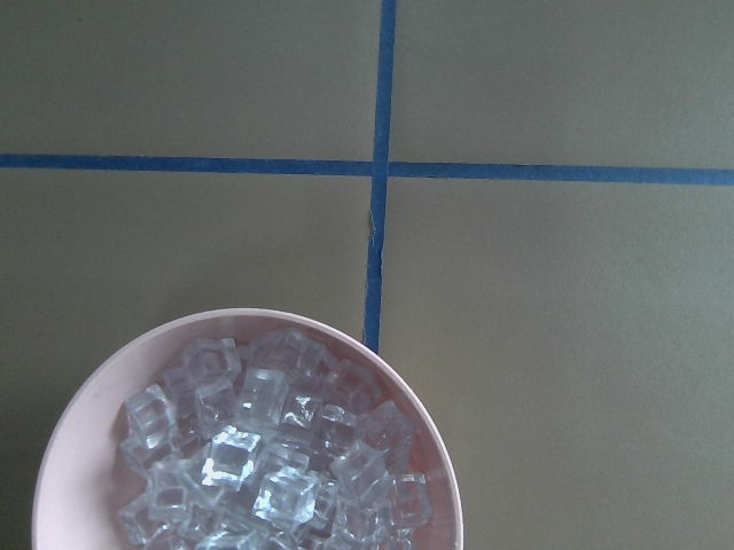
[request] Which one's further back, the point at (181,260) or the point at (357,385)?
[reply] The point at (181,260).
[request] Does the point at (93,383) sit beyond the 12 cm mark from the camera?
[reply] Yes.
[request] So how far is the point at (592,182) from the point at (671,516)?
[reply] 21.2 cm.
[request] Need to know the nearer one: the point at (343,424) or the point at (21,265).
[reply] The point at (343,424).
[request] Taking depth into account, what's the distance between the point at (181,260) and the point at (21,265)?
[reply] 11.5 cm.
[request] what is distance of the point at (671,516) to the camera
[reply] 32.2 cm.
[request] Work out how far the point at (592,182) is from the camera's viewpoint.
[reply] 34.0 cm.
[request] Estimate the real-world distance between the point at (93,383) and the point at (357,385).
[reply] 13.2 cm.
